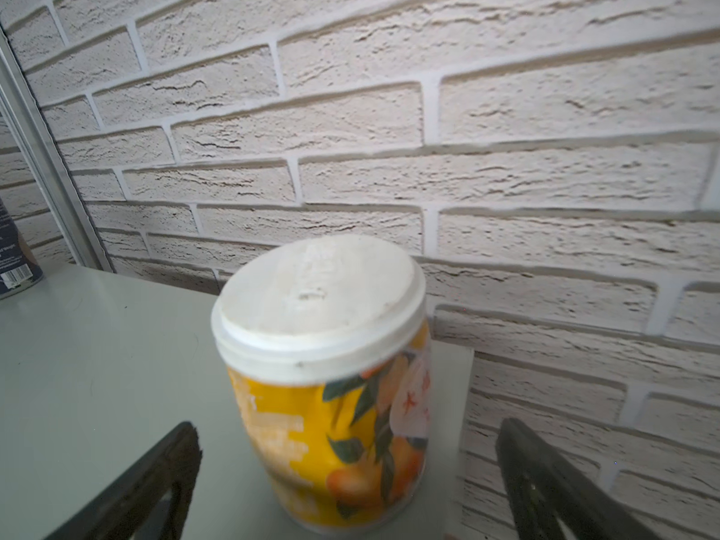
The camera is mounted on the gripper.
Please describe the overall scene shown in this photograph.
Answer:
A cylindrical container with a lid and a fruit-and-leaf pattern stands on a flat, smooth surface in front of a brick-patterned wall. Two dark gripper fingers are visible near the bottom of the view. A dark, partly visible object bearing a barcode stands at the left edge, near a metallic post.
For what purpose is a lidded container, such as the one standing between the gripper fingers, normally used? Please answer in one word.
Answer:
Storage
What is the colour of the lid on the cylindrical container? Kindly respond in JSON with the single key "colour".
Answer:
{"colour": "white"}
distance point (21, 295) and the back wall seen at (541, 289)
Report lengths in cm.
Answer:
49.7 centimetres
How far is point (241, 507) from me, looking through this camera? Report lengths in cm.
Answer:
11.0 centimetres
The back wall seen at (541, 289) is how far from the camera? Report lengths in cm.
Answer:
26.3 centimetres
